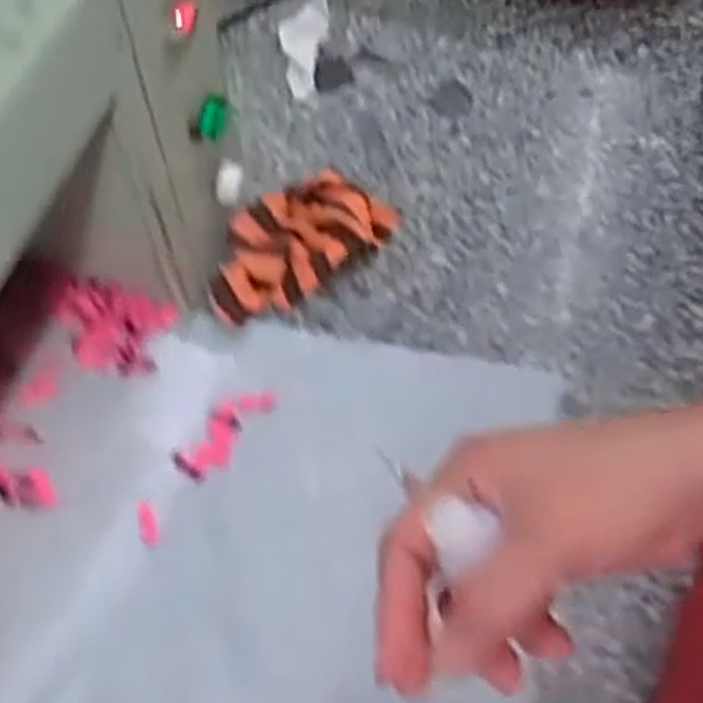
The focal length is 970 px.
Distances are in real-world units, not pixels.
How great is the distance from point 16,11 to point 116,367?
277 mm

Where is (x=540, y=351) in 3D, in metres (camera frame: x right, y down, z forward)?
(0.129, 0.000, 0.657)

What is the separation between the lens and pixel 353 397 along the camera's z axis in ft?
2.111

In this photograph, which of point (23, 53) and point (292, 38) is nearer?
point (23, 53)

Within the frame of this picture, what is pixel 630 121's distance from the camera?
0.754 m

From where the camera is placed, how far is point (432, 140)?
2.439ft

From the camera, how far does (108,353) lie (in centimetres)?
63.8

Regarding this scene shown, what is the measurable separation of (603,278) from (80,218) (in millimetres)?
358

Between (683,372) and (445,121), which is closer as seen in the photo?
(683,372)

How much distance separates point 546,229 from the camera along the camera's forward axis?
2.302 feet

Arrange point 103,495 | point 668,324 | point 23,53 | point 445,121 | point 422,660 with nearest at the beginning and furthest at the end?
1. point 422,660
2. point 23,53
3. point 103,495
4. point 668,324
5. point 445,121

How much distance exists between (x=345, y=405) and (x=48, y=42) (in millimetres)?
311

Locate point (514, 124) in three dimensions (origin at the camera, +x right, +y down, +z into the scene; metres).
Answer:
(0.130, -0.180, 0.749)

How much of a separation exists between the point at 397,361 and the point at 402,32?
1.026ft

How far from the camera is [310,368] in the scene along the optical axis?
0.647 m

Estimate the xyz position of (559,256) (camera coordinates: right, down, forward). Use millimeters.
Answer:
(151, -69, 691)

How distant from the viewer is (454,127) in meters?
0.749

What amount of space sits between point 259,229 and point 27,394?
0.584 ft

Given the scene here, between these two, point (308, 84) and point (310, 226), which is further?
point (308, 84)

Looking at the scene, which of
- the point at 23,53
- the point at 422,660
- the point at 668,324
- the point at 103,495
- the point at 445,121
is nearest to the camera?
the point at 422,660

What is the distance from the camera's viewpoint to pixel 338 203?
700mm

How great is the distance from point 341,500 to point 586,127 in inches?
14.11

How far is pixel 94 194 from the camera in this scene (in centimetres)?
54.5
